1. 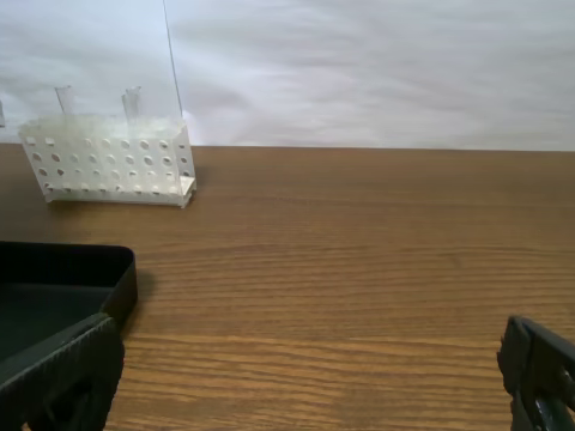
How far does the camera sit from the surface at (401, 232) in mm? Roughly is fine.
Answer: 417 millimetres
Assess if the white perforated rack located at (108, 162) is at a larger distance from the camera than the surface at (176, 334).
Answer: yes
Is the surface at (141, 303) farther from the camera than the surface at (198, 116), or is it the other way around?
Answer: the surface at (198, 116)
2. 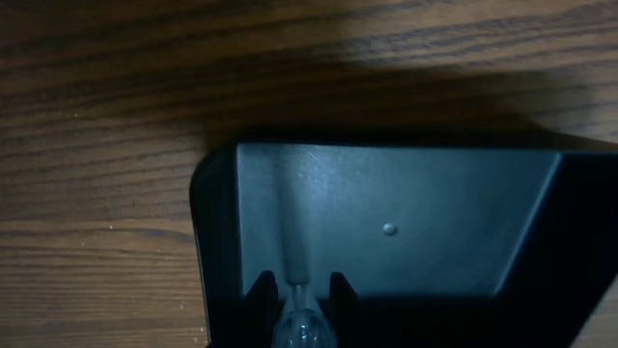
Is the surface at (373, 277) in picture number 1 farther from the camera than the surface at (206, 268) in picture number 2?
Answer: yes
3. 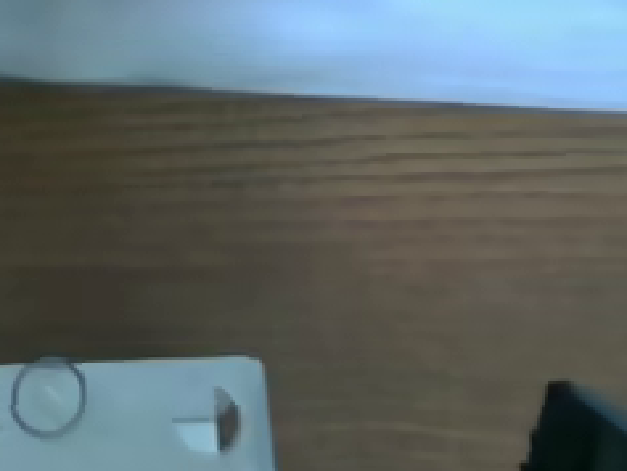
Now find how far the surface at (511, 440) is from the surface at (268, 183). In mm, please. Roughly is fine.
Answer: 133 millimetres
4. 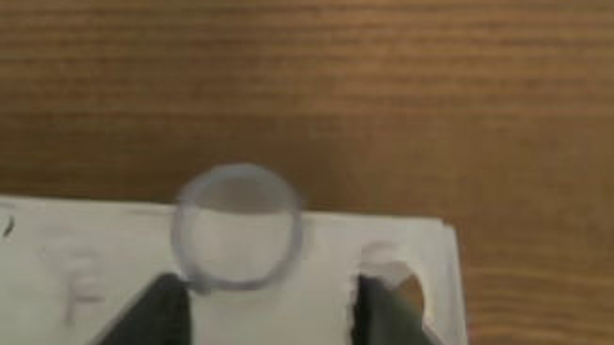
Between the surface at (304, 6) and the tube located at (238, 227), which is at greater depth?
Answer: the surface at (304, 6)
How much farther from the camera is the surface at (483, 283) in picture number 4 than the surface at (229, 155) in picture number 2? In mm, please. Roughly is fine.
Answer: 86 millimetres
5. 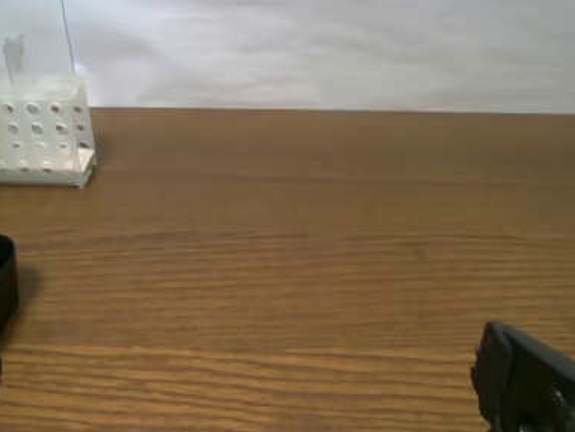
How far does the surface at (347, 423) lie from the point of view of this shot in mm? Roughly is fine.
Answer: 270 millimetres
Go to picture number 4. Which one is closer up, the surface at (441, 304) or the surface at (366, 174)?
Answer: the surface at (441, 304)
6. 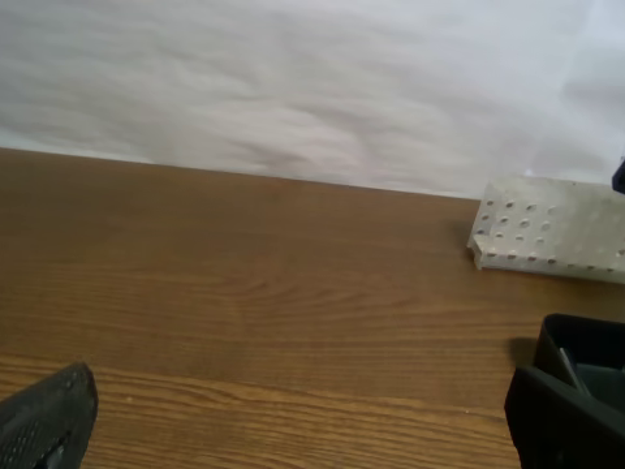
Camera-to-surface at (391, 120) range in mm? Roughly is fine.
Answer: 584 millimetres
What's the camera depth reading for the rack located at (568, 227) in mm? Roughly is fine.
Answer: 451 millimetres
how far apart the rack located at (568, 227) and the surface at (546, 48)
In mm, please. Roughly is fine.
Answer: 242 millimetres
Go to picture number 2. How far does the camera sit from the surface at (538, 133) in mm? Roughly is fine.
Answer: 154 millimetres
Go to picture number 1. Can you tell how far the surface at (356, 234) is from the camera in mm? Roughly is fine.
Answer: 418 millimetres
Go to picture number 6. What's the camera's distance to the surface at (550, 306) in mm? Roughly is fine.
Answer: 426 millimetres
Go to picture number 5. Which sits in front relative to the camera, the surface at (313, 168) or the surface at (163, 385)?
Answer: the surface at (163, 385)
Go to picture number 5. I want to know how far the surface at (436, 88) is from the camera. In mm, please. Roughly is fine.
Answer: 617 millimetres
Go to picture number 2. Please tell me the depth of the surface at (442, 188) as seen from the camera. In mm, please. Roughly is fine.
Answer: 160 millimetres
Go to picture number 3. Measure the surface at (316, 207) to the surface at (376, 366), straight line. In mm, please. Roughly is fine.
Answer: 68 millimetres
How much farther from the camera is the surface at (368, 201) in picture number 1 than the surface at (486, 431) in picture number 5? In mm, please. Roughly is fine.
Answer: 202 millimetres
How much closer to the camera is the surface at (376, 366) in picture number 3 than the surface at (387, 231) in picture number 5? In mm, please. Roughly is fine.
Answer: 72 millimetres
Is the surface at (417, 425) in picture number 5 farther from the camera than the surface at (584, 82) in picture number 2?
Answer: yes
